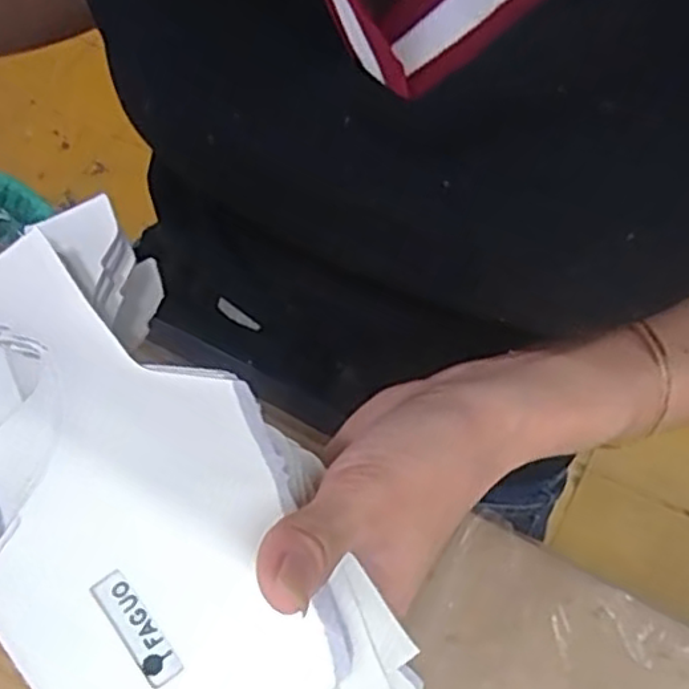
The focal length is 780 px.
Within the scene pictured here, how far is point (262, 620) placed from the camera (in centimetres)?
20.6

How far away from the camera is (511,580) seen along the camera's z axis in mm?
334

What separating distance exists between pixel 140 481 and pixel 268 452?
0.040 metres

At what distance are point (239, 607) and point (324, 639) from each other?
25 millimetres

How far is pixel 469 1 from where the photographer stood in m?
0.221

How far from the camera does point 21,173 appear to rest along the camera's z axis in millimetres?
1381

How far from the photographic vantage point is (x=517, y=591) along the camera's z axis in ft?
1.090

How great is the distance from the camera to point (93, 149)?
1.443 m

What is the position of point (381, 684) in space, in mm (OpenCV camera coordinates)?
(10, 97, 216)

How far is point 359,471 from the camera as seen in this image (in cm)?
22.3

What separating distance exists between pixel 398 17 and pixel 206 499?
0.464 feet

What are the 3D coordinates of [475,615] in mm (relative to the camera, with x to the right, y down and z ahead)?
(53, 113, 323)

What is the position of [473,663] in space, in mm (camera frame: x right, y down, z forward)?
(51, 129, 313)

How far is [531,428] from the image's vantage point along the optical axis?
0.869ft

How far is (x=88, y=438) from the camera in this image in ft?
0.758
